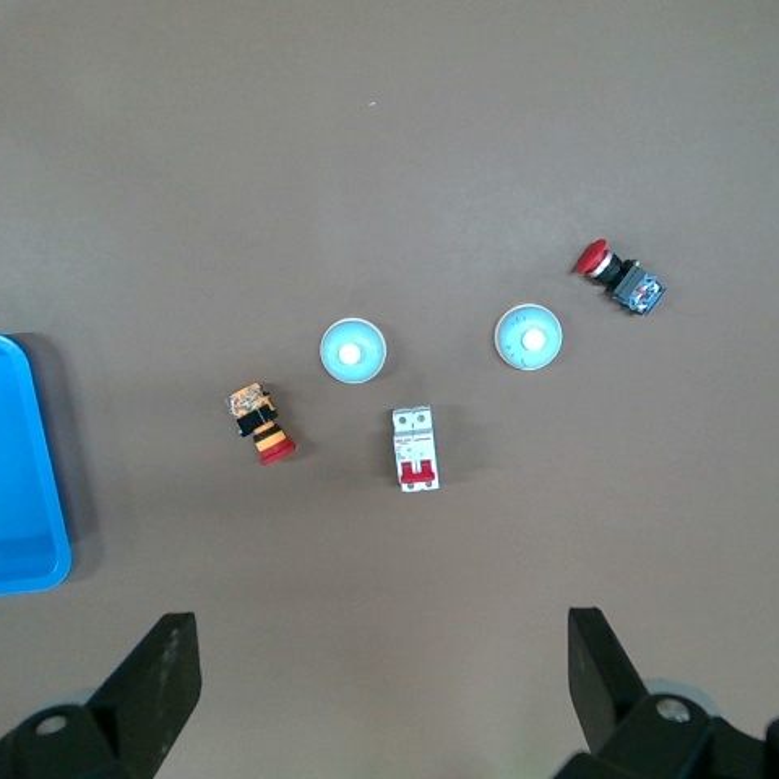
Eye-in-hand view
1. How far ahead, along the approach direction, is the glossy blue dome-shaped bell @ (528, 333) from the gripper fingers?
I'd say 42.7 cm.
2. How much should the hand move up or down, in its own frame, to line up with the glossy blue dome-shaped bell @ (528, 333)?
I'd say 6.5 cm up.
3. how much left or right till im lined up with the glossy blue dome-shaped bell @ (528, 333)
Probably 11.0 cm right.
